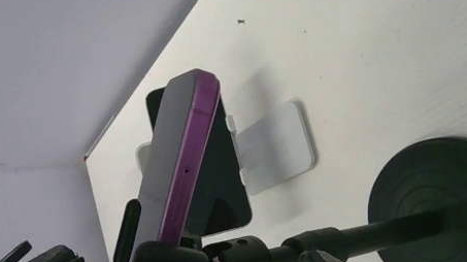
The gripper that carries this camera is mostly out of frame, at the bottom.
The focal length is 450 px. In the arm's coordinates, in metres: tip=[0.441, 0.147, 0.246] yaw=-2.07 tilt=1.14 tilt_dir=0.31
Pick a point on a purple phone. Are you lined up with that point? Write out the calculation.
Purple phone: pixel (189, 102)
Spot straight below the gripper: (189, 252)
Gap right in the image: about -0.007 m
Gap up in the image: about 0.050 m
Image right, in the arm's axes = (cos(yaw), sin(yaw)) = (cos(-2.07), sin(-2.07)) = (-0.479, -0.878)
Image up, in the arm's axes = (-sin(yaw), cos(yaw)) = (0.878, -0.479)
Move = gap right * image right + gap up * image up = -0.007 * (-0.479, -0.878) + 0.050 * (0.878, -0.479) = (0.047, -0.018) m
Target = tip + move = (0.441, 0.147) + (0.047, -0.018) = (0.488, 0.129) m
Length of the move = sqrt(0.047^2 + (-0.018)^2) = 0.050 m
Lined up (within 0.02 m)? 0.050 >= 0.02, so no
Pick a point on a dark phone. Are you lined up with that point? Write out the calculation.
Dark phone: pixel (220, 213)
Spot straight below the gripper: (189, 252)
Gap right in the image: about -0.193 m, ignoring height (the point only appears right of the landing spot because of the viewpoint)
Gap up in the image: about -0.043 m, ignoring height (the point only appears above the landing spot because of the viewpoint)
Image right, in the arm's axes = (cos(yaw), sin(yaw)) = (cos(-2.07), sin(-2.07)) = (-0.479, -0.878)
Image up, in the arm's axes = (-sin(yaw), cos(yaw)) = (0.878, -0.479)
Move = gap right * image right + gap up * image up = -0.193 * (-0.479, -0.878) + (-0.043) * (0.878, -0.479) = (0.055, 0.190) m
Target = tip + move = (0.441, 0.147) + (0.055, 0.190) = (0.496, 0.337) m
Length of the move = sqrt(0.055^2 + 0.190^2) = 0.198 m
Lined up (within 0.02 m)? 0.198 >= 0.02, so no
